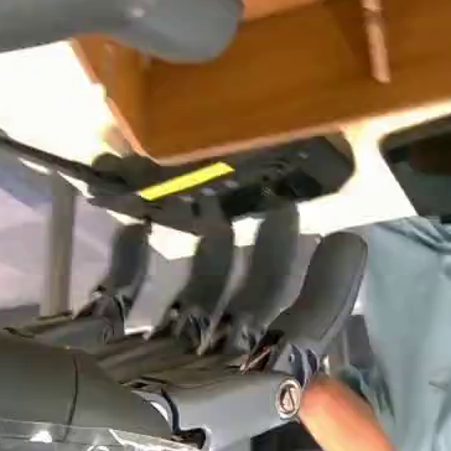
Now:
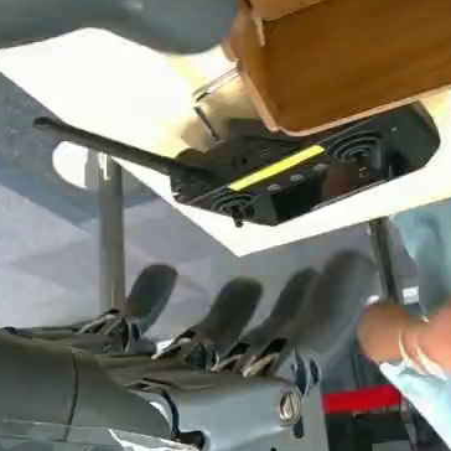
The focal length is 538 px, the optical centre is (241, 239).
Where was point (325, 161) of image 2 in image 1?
[235, 179]
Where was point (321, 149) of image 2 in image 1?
[229, 168]
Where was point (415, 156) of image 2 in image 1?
[328, 182]
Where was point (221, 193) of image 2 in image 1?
[133, 200]
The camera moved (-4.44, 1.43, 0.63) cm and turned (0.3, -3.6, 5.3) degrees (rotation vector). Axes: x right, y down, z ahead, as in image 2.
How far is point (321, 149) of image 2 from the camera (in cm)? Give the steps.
In image 1: (229, 168)
Lens distortion: small
Corrected for the turn = (229, 168) rotated by (-0.3, 3.6, -5.3) degrees = (256, 171)
Shift in x = 256 − 321 = -65 px
Pixels from centre = 256 − 241 = 15 px
Depth = (focal length × move right − pixels from centre × move ahead) ÷ shift = (538 × (-4.44) − 15 × 0.63) ÷ (-65) = (-2388.72 − 9.45) ÷ (-65) = -2398.17 ÷ (-65) = 36.9 cm
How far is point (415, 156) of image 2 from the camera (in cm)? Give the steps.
In image 1: (328, 182)
Lens distortion: small
Corrected for the turn = (328, 182) rotated by (-0.3, 3.6, -5.3) degrees = (357, 175)
Shift in x = 357 − 415 = -58 px
Pixels from centre = 357 − 241 = 116 px
Depth = (focal length × move right − pixels from centre × move ahead) ÷ shift = (538 × (-4.44) − 116 × 0.63) ÷ (-58) = (-2388.72 − 73.08) ÷ (-58) = -2461.8 ÷ (-58) = 42.4 cm
